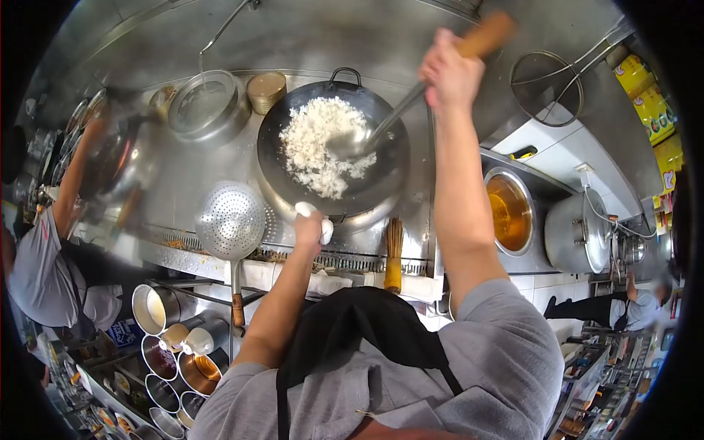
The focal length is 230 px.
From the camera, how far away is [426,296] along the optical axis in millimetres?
713

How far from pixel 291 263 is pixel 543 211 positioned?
1.156 meters

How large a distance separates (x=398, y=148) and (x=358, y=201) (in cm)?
20.7

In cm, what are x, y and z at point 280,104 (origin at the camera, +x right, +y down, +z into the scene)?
(-20.3, -35.6, 59.3)

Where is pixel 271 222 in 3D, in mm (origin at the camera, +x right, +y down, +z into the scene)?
(-264, -2, 757)

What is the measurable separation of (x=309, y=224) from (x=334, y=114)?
16.56 inches

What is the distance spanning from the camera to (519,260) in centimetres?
74.8

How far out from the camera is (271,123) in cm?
60.2

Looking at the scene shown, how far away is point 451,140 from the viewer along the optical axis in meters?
0.264

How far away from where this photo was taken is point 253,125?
2.650ft

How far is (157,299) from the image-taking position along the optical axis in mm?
504

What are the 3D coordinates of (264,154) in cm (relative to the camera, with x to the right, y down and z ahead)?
(-23.3, -19.3, 58.2)

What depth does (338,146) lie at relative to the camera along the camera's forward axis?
1.755ft

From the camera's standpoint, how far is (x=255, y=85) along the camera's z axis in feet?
2.384

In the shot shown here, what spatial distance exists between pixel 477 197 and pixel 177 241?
95.1 cm

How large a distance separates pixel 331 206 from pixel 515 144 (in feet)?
2.229

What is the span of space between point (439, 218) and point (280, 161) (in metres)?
0.484

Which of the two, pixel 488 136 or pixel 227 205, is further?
pixel 227 205

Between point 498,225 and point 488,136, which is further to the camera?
point 498,225

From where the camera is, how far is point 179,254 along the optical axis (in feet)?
2.092

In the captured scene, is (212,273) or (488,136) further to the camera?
(212,273)
